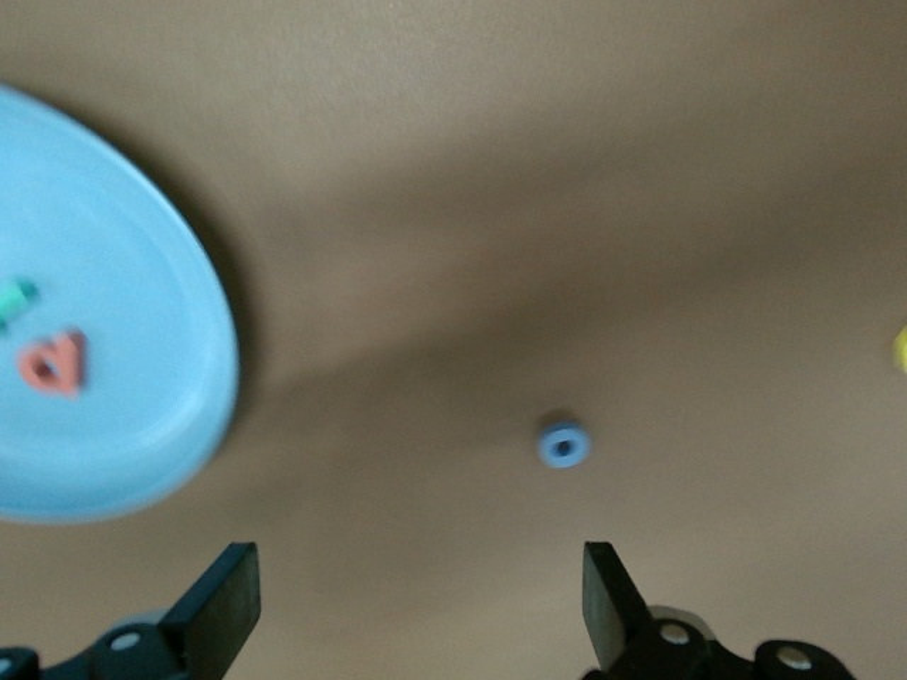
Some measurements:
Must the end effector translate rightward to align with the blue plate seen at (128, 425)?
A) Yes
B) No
B
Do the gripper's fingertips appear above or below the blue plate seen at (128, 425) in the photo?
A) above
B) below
B
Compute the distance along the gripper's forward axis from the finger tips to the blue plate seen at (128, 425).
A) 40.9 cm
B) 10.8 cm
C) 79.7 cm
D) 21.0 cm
B
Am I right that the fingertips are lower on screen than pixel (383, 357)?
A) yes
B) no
A
